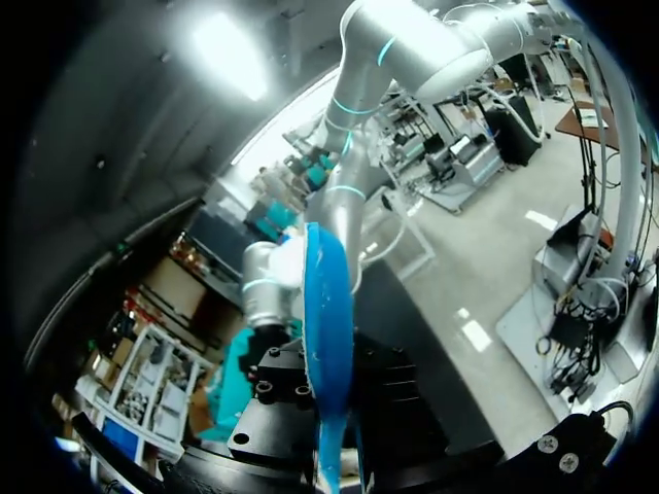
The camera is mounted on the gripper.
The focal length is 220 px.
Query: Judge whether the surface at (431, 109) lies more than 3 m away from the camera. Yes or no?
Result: No
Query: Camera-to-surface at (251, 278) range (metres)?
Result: 0.41
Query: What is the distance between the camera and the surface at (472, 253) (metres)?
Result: 1.28
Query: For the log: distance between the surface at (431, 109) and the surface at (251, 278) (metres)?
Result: 1.95
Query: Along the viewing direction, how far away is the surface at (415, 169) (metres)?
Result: 2.68
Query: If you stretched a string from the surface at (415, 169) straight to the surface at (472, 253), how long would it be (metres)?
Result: 1.81
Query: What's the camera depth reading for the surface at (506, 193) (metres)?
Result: 1.30
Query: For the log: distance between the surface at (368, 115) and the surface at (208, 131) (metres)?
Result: 4.57
